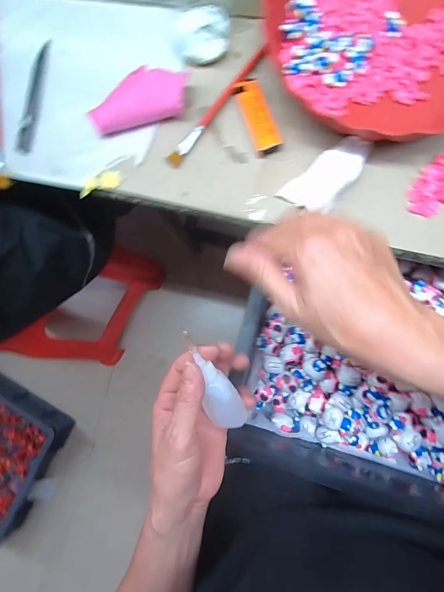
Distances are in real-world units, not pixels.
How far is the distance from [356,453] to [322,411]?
0.226ft

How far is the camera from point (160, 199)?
1.077 ft

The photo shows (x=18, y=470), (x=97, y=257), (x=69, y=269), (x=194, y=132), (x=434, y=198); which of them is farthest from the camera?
(x=18, y=470)

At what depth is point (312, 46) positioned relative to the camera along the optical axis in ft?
0.993

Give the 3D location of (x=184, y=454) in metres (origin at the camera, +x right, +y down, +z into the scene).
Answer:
(-0.027, 0.113, 0.221)

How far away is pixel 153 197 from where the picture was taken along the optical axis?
329 mm

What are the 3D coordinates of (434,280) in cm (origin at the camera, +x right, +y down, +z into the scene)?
(23.9, -1.7, 34.9)

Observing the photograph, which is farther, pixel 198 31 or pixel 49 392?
pixel 49 392

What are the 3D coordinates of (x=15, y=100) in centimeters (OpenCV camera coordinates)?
(-24.0, -22.7, 35.9)

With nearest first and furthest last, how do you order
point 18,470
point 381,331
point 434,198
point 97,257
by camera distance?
point 381,331
point 434,198
point 97,257
point 18,470

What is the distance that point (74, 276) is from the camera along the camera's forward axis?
1.956ft

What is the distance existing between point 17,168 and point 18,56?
0.139 meters

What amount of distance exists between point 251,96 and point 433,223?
0.719 ft

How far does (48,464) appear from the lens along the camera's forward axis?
3.408 ft

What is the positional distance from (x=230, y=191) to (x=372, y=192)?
138mm

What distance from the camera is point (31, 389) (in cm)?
104.5

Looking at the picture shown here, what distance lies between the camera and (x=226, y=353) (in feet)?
0.840

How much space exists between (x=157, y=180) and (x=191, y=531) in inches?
12.77

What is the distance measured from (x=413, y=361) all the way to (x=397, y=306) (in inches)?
1.22

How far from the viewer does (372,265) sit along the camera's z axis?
0.584 feet

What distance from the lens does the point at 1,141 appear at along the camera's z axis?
1.182 ft

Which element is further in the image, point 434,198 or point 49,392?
point 49,392

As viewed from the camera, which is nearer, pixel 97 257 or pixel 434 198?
pixel 434 198
